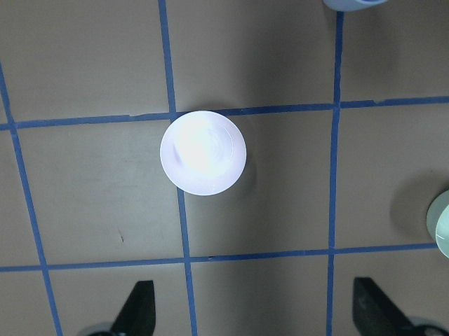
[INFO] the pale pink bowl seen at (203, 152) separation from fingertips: 34.7 cm
